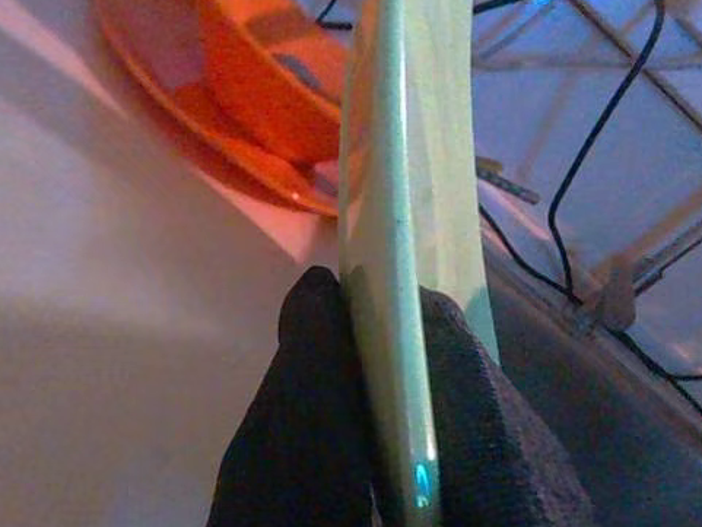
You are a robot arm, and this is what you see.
From the orange bowl at 259,54, how far is the surface at 24,241, in cm? A rough figure will do.

15 centimetres

For this image, determine the depth of the surface at 24,241. Report lengths in cm. A rough figure will do.

18 centimetres

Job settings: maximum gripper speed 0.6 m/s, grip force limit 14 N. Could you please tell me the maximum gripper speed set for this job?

The maximum gripper speed is set to 0.6 m/s.

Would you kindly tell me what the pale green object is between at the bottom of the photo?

It is between the two dark fingers of the gripper.

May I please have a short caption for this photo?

Gripper holding a thin pale green object

Is the orange bowl at 259,54 out past 40 centimetres from the camera?

No

Give me the depth of the surface at 302,349. Report lengths in cm. A rough figure will do.

7 centimetres

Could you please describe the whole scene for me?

Two dark gripper fingers are holding a thin, pale green object by its edge. Behind it are a glossy orange object with a curved rim and a pale, smooth surface. On the right, black cables run past a metal-looking frame.

